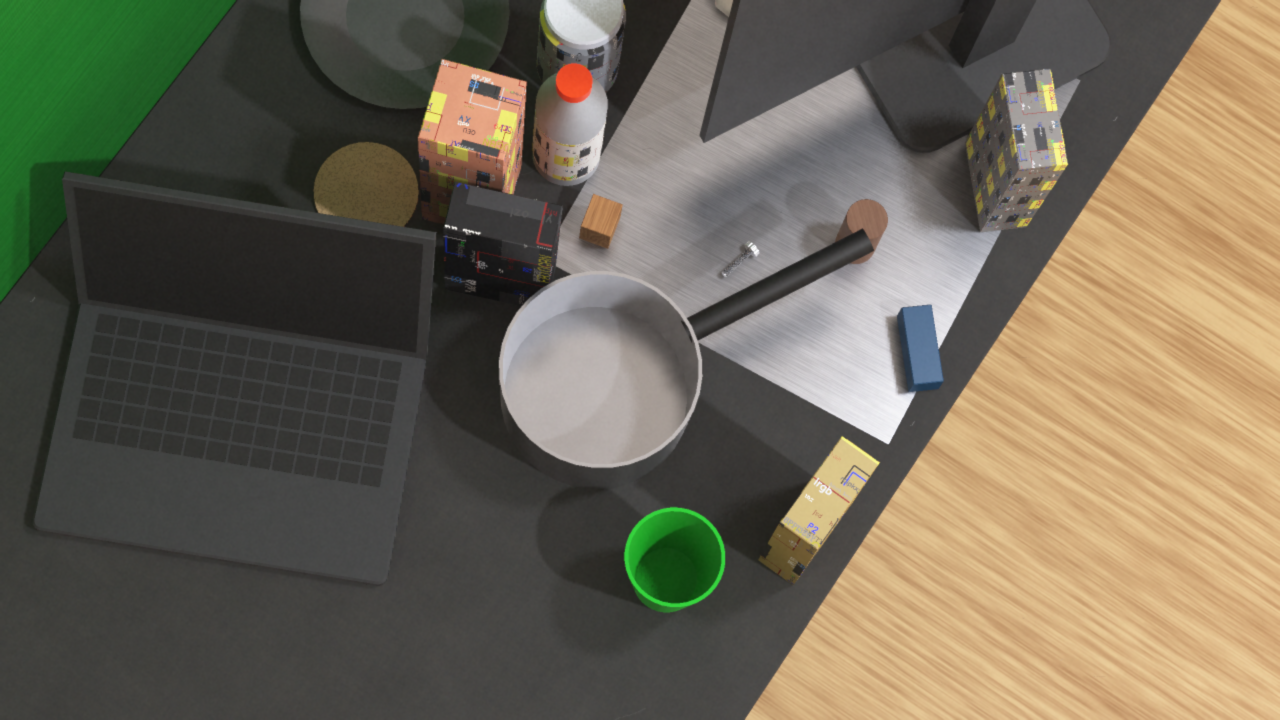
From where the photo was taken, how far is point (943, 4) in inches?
91.06

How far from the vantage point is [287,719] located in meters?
2.26

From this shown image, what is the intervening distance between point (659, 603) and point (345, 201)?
46.7cm

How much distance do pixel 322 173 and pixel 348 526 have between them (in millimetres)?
319

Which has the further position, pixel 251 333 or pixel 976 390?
pixel 976 390

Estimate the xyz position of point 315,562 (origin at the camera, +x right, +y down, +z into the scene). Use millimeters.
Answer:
(-274, 171, 2282)

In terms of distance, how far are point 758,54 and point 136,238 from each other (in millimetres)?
534

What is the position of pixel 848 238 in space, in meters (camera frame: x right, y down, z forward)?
(0.175, -0.102, 2.271)

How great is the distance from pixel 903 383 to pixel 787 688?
0.88 m

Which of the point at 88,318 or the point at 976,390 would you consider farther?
the point at 976,390

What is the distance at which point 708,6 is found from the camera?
2446 mm

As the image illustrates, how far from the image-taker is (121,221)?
2.21m

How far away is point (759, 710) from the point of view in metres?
3.15

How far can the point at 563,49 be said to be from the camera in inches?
90.41

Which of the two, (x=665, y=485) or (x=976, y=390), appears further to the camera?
(x=976, y=390)

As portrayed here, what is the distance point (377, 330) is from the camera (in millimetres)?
2302

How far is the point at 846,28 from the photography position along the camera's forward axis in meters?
2.23
